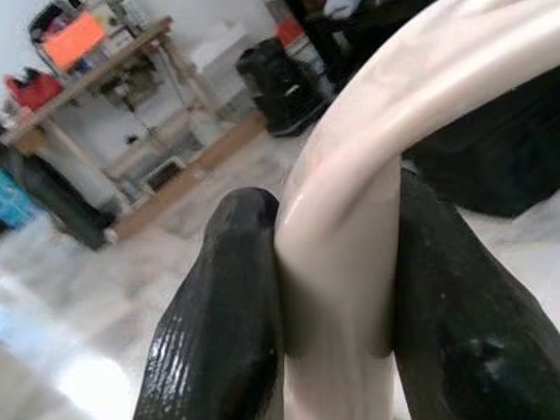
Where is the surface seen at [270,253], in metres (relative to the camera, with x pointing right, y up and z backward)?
(-0.001, -0.006, -0.072)

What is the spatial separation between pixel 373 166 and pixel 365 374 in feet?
0.14

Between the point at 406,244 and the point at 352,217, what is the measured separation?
12 millimetres

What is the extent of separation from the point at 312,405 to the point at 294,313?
0.03 metres

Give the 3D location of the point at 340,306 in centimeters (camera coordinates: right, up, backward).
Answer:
(0.9, -1.4, -7.3)

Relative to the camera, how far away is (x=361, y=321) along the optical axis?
0.248 feet

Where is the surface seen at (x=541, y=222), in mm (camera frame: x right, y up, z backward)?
(550, -26, -1005)

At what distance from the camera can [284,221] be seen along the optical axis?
2.76 inches

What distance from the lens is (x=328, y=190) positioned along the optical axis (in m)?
0.06

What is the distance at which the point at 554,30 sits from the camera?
0.07 metres

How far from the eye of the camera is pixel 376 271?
0.07m

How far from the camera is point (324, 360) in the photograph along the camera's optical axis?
0.08 m

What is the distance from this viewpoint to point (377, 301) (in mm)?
74

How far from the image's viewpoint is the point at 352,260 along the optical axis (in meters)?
0.07

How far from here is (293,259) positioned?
0.07 metres
